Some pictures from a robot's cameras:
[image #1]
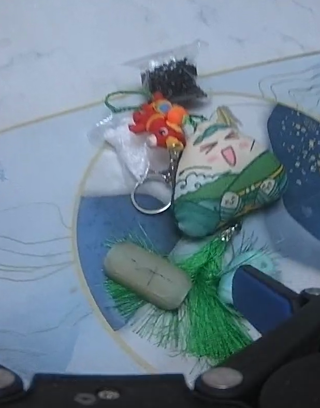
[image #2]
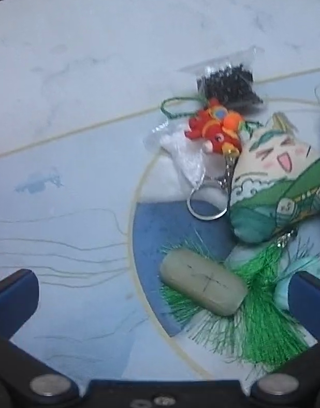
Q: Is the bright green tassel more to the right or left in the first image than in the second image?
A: left
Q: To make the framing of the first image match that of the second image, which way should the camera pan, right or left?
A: left
